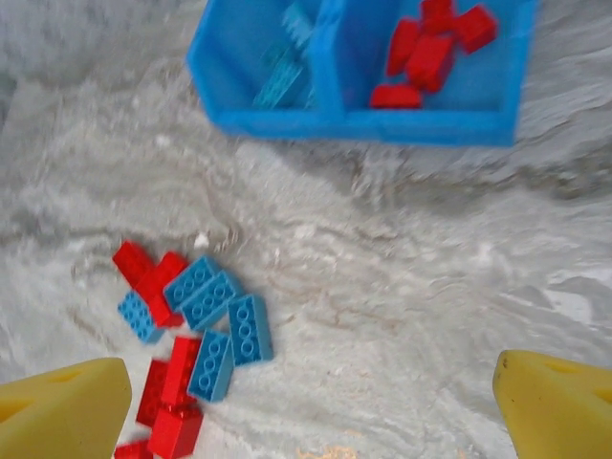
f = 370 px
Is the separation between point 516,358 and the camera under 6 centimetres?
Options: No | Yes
No
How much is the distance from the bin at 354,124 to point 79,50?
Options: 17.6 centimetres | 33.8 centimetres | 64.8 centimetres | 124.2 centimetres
64.8 centimetres
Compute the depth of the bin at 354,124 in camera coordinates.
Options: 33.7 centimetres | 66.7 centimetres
33.7 centimetres
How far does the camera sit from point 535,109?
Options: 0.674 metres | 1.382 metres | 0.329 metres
0.329 metres
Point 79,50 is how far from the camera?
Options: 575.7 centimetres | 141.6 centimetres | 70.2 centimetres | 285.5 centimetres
70.2 centimetres
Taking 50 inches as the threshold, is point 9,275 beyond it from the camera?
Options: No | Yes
No
